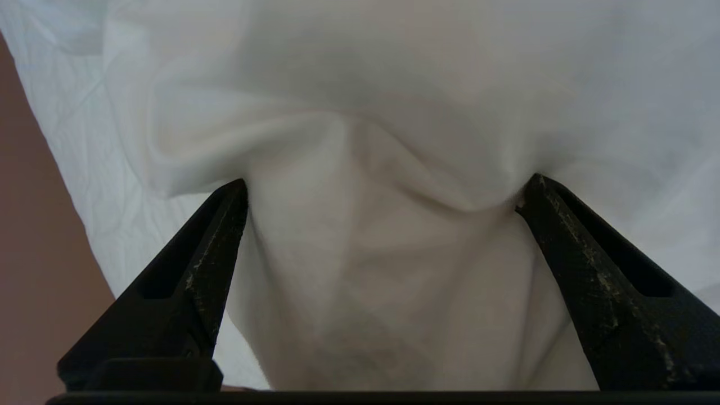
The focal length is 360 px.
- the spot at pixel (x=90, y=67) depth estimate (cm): 49.5
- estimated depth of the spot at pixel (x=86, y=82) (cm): 51.2
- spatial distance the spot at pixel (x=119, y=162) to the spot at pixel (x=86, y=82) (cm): 13.1
